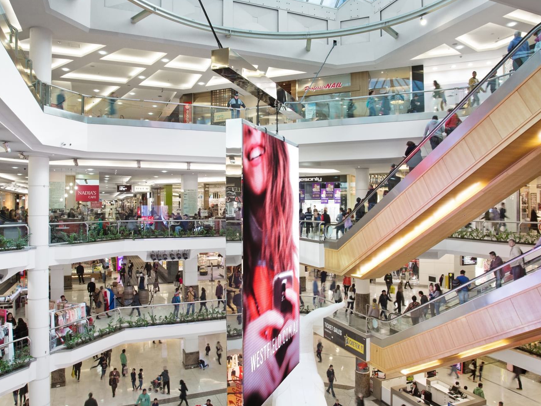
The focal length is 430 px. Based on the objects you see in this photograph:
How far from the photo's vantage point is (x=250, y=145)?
16.1 feet

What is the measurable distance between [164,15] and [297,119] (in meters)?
5.52

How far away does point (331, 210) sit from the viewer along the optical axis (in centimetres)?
2489

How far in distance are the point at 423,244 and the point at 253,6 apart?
11.9 m

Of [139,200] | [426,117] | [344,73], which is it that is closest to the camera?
[426,117]

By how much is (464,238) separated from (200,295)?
40.5 feet

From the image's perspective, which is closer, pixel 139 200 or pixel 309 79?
pixel 309 79

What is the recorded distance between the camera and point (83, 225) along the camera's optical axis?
13.4m

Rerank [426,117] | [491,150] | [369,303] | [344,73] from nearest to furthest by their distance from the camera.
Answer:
[491,150] < [426,117] < [369,303] < [344,73]

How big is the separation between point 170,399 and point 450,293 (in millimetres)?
10316

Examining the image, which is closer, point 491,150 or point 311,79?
point 491,150

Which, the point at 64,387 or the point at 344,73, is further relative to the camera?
the point at 344,73

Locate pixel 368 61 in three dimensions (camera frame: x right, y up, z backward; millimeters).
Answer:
(4056, 5818, -17826)

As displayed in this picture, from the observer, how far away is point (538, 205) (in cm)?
2226

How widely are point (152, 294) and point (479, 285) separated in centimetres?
1634

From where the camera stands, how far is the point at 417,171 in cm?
1019

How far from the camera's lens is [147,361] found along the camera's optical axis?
60.8 feet

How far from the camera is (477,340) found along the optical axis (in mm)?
9742

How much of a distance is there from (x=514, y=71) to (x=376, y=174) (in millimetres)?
19497

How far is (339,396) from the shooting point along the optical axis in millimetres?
15297

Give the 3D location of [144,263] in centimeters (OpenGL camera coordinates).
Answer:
(-937, -450, -3210)

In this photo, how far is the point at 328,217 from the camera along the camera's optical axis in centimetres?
1717

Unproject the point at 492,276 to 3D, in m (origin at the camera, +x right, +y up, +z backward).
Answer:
(4.85, -1.59, -9.50)
